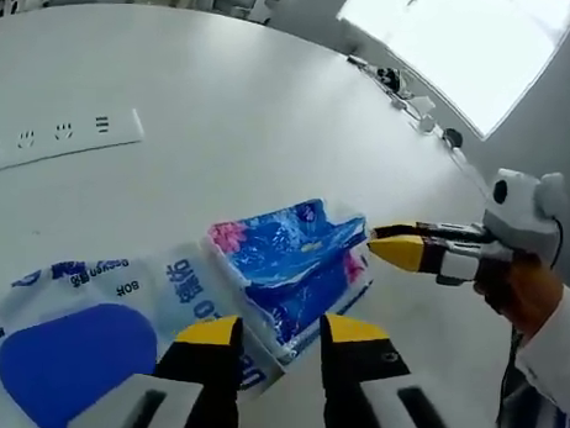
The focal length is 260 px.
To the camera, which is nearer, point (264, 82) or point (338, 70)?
point (264, 82)

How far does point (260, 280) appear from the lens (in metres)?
0.162

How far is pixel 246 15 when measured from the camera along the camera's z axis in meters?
1.948

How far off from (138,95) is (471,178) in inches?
48.30

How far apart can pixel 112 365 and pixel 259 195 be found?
0.191 meters

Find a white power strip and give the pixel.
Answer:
(26, 142)

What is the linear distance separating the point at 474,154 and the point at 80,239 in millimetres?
2165

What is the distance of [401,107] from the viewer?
0.901 meters

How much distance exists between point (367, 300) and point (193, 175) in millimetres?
199

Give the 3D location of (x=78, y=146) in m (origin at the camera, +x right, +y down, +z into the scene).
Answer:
(-0.185, -0.058, 0.172)

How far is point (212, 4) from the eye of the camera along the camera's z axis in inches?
77.82

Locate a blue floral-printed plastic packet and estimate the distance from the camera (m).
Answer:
[293,268], 0.183 m

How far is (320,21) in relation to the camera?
6.824 feet

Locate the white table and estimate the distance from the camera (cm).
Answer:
(249, 95), 36.0 cm

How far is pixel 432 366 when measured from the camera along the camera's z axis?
21.5 cm

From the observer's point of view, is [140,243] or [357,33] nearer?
[140,243]

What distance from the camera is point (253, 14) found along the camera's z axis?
7.184ft

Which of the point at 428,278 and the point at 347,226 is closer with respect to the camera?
the point at 347,226

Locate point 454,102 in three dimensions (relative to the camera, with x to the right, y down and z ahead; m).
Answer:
(1.330, -0.848, 1.579)

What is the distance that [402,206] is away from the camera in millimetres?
381
